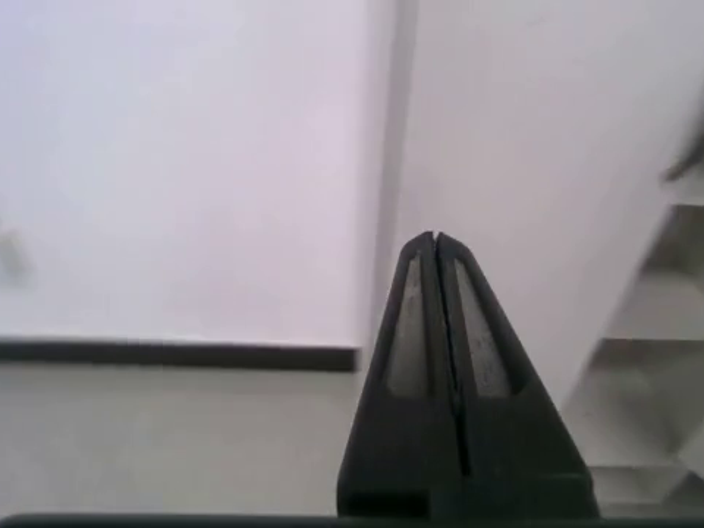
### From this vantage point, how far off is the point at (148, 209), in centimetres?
About 64.8 cm

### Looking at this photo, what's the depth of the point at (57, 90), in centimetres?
About 56.7 cm

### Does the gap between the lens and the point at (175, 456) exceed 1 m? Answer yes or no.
No

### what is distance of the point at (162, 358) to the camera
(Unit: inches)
About 31.2 in

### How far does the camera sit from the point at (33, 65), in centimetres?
About 55.3 cm

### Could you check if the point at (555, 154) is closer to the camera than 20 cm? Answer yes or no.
No

